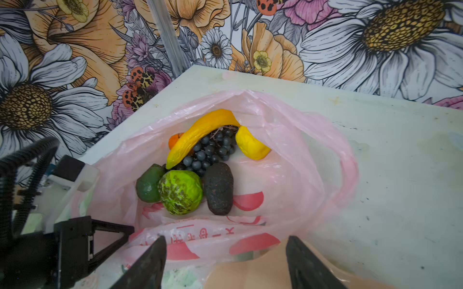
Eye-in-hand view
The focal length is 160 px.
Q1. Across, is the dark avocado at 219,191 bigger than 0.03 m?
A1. Yes

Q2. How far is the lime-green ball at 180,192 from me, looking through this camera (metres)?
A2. The camera is 0.254 m from the lime-green ball at 180,192.

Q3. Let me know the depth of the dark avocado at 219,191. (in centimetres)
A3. Somewhere near 26.1 cm.

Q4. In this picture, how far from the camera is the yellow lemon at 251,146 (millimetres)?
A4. Depth: 304 mm.

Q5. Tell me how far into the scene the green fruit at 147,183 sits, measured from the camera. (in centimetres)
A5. It's about 28.6 cm away.

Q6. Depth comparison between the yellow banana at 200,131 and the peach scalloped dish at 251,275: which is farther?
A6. The yellow banana is more distant.

